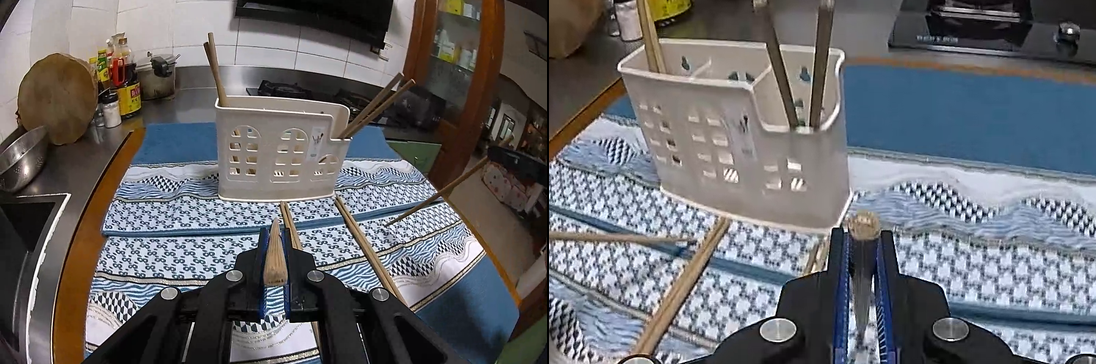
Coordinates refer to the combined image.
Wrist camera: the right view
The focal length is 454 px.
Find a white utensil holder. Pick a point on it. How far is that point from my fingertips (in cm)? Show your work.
Where the fingertips would meet: at (859, 254), depth ~ 12.9 cm
White utensil holder: at (740, 138), depth ~ 33.8 cm
Ahead = object depth - fingertip depth = 33.8 - 12.9 = 20.9 cm
Right of the fingertips ~ -8.9 cm
Down from the fingertips ~ -3.0 cm
Straight-line distance = sqrt(ahead**2 + right**2 + down**2) = sqrt(20.9**2 + (-8.9)**2 + (-3.0)**2) = 22.9 cm
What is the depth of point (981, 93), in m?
0.53
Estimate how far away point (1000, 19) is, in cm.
81.7
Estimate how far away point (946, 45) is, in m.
0.74
